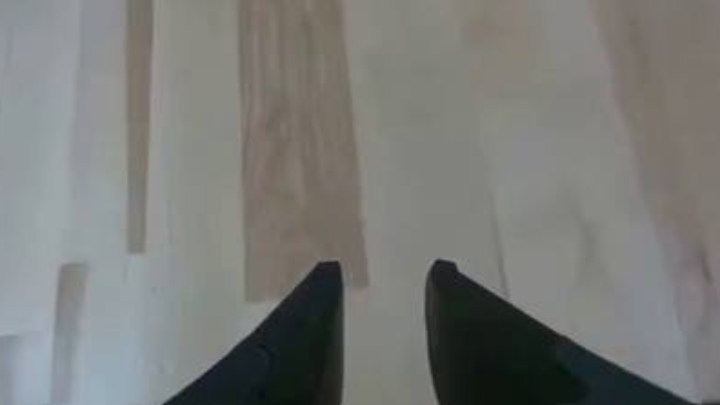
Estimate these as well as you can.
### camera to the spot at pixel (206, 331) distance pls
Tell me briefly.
209 millimeters, roughly.

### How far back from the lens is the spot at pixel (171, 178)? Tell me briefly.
The depth is 231 millimeters.

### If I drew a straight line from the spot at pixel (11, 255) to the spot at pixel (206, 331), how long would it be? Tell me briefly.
They're about 105 millimeters apart.

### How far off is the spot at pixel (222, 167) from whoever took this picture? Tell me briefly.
About 225 millimeters.

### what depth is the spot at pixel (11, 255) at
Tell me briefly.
It's about 247 millimeters away.

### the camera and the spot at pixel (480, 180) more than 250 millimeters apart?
No.

